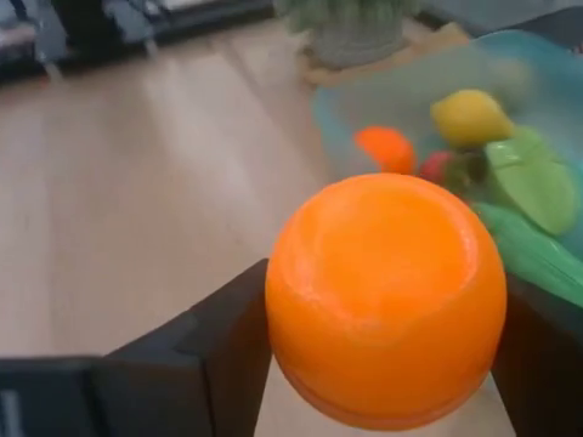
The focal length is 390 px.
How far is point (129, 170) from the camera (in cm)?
32.6
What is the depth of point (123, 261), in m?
0.259
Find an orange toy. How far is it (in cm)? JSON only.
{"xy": [385, 299], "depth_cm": 7.5}
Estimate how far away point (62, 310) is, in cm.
23.5
